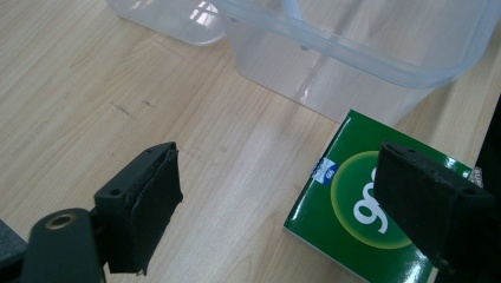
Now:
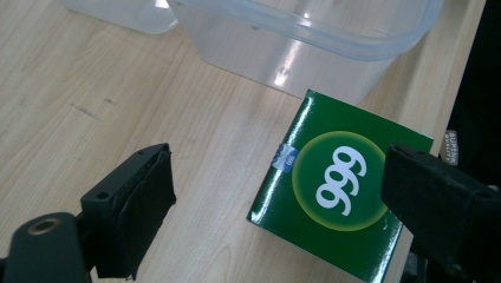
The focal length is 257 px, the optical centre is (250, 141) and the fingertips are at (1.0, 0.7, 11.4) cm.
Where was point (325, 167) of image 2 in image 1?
[363, 184]
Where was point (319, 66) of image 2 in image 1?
[356, 89]
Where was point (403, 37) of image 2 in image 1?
[447, 69]
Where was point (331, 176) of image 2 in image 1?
[369, 193]
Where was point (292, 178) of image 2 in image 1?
[331, 191]
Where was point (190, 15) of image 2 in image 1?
[236, 29]
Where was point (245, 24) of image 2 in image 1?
[286, 39]
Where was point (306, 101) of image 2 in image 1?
[347, 119]
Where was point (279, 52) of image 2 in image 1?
[316, 71]
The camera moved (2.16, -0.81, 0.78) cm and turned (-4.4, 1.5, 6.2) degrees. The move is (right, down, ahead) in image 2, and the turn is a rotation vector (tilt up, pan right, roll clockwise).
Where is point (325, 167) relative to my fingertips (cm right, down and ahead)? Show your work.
Match in image 1: (363, 184)
Lens distortion: small
Corrected for the turn = (363, 184) rotated by (4.4, -1.5, -6.2) degrees = (357, 152)
Shift in x = 357 - 325 = 32 px
Pixels from centre = 357 - 250 = 107 px
Depth = (focal length · move right - pixels from centre · move ahead) / shift = (257 · 2.16 - 107 · 0.78) / 32 = (555.12 - 83.46) / 32 = 471.66 / 32 = 14.7 cm
Right of the camera = (x - centre x) · depth / focal length = (325 - 250) · 14.7 / 257 = 4.3 cm
Down from the camera = (y - centre y) · depth / focal length = (167 - 141) · 14.7 / 257 = 1.5 cm
Offset = (right, down, depth) - fingertips = (4.3, 1.5, 14.7) - (1.0, 0.7, 11.4) = (3.3, 0.8, 3.3) cm
Would closing now pinch that exact spot? no
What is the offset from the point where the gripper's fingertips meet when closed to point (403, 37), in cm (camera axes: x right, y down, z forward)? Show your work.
Match in image 1: (447, 69)
Lens distortion: small
Corrected for the turn = (447, 69) rotated by (4.4, -1.5, -6.2) degrees = (432, 28)
Shift in x = 432 - 403 = 29 px
Pixels from centre = 432 - 250 = 182 px
Depth = (focal length · move right - pixels from centre · move ahead) / shift = (257 · 2.16 - 182 · 0.78) / 29 = (555.12 - 141.96) / 29 = 413.16 / 29 = 14.2 cm
Right of the camera ≈ 8.5 cm
Down from the camera ≈ -5.9 cm
Offset = (right, down, depth) - fingertips = (8.5, -5.9, 14.2) - (1.0, 0.7, 11.4) = (7.5, -6.6, 2.8) cm
Would closing now pinch that exact spot? no
